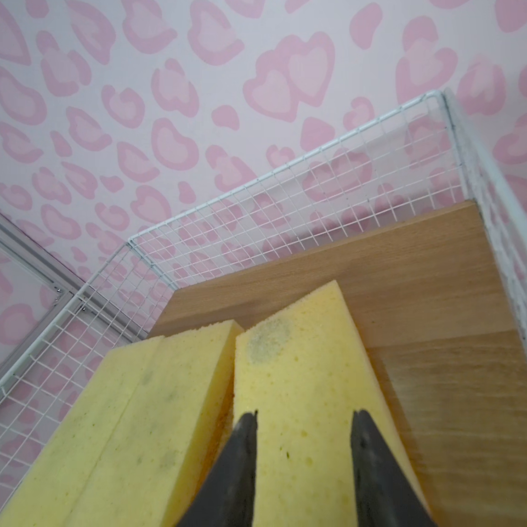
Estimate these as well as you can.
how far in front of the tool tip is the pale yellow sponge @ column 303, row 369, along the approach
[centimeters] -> 4 centimeters
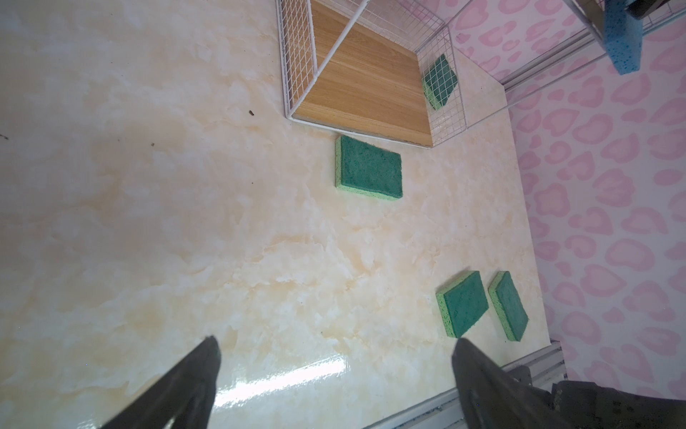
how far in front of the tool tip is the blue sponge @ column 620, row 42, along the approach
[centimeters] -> 19 centimeters
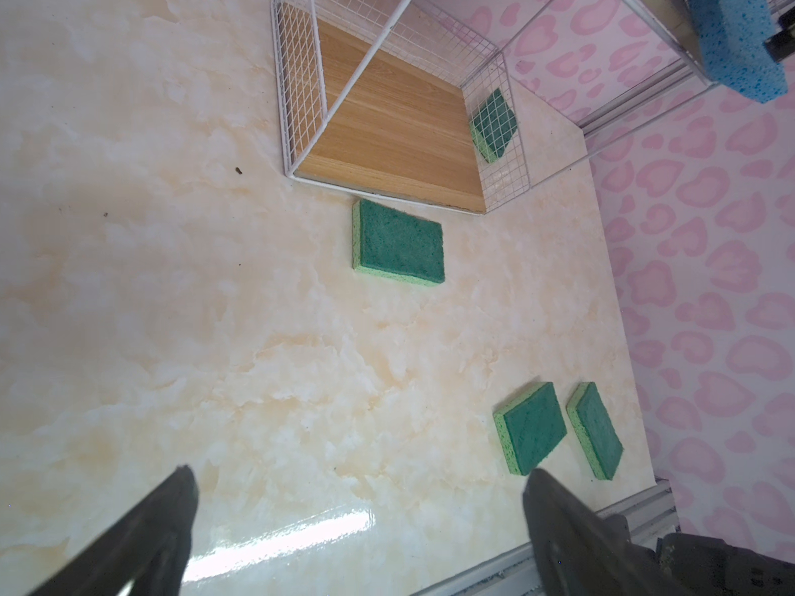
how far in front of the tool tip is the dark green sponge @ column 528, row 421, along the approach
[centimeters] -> 25 centimeters
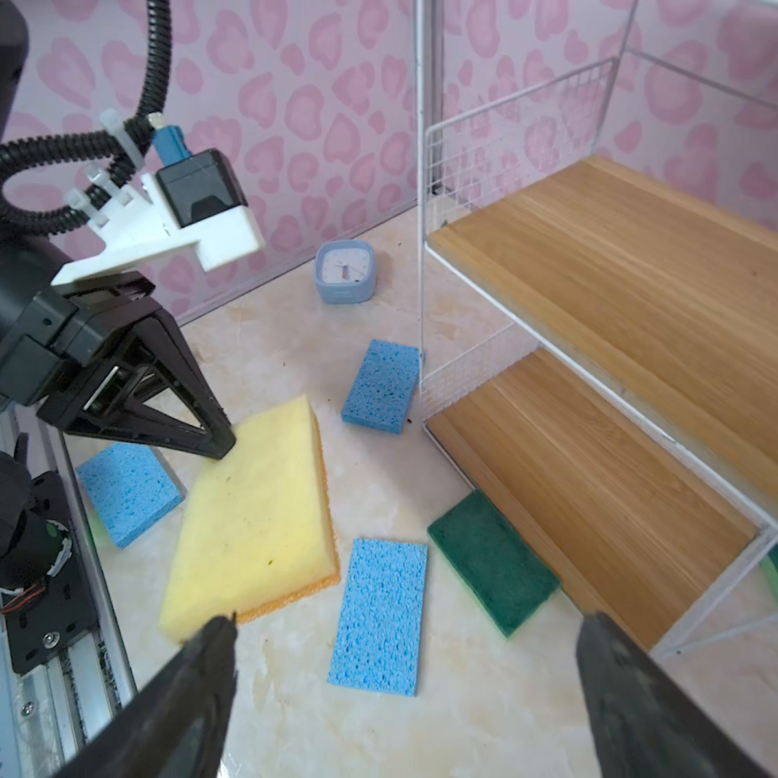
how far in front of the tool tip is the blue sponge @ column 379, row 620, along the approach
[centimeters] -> 20 centimeters
